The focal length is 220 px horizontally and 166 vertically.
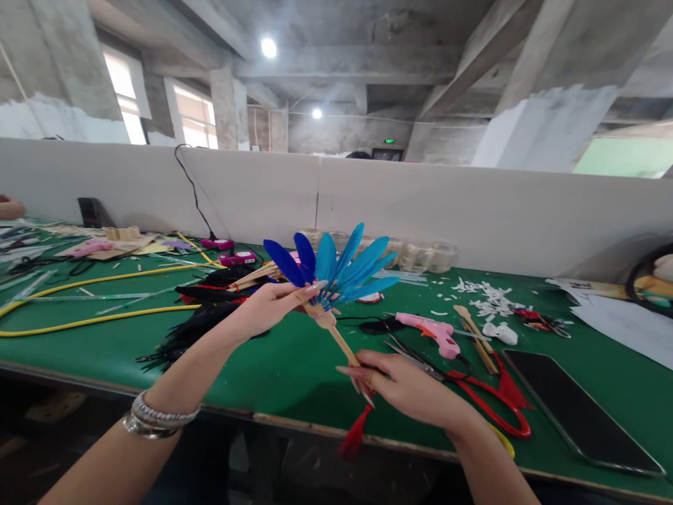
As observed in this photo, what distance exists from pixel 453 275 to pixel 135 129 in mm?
5629

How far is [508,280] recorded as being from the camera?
0.719 m

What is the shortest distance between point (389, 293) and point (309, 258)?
1.256ft

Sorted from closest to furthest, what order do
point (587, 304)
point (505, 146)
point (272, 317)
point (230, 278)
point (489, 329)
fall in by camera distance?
point (272, 317) → point (489, 329) → point (230, 278) → point (587, 304) → point (505, 146)

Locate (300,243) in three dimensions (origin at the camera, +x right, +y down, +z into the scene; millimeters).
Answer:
(-39, -13, 235)

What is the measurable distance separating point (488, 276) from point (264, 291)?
75.1cm

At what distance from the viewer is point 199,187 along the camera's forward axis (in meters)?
0.710

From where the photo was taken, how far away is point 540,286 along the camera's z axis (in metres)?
0.701

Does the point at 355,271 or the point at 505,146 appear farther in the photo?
the point at 505,146

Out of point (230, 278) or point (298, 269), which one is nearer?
point (298, 269)

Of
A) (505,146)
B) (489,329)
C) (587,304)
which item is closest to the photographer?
(489,329)

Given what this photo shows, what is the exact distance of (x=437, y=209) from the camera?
0.671m

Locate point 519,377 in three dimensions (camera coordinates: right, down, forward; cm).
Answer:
(27.5, 25.1, 35.0)

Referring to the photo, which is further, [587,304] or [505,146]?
[505,146]

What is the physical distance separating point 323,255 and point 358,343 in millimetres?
258

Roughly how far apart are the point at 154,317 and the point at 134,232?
58.1 cm

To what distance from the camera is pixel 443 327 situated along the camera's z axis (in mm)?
415

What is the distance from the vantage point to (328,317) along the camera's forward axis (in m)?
0.252

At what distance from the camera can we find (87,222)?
79.8cm

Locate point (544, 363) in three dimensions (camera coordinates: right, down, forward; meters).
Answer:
(0.340, 0.241, 0.382)

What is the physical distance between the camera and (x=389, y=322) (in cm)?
44.3

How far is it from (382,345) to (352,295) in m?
0.212

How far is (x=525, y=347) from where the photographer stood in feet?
1.382
